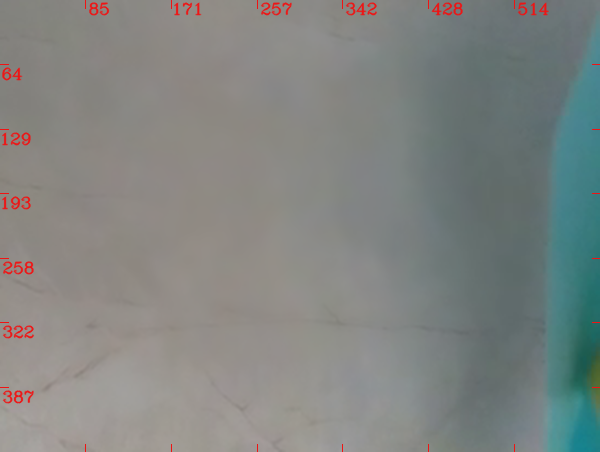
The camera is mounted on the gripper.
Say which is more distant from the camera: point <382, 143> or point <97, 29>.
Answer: Point <382, 143>
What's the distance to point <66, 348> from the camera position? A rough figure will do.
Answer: 8 in
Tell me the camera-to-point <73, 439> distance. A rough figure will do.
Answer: 8 in
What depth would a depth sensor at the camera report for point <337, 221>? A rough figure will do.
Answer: 10 in
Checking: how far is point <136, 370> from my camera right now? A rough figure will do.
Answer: 8 in
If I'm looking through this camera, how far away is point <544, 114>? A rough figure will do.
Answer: 12 in
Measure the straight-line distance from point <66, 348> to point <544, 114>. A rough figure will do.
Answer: 7 in
